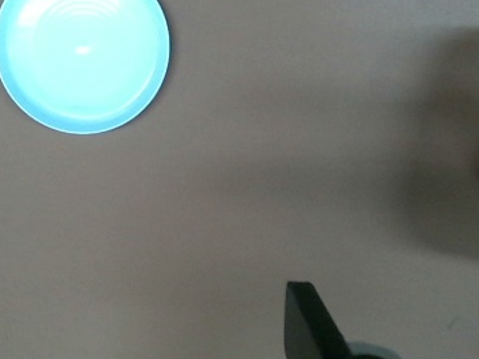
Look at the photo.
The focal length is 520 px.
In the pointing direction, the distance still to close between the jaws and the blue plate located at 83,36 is 0.396 m.
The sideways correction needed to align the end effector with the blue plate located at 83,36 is 0.078 m left.
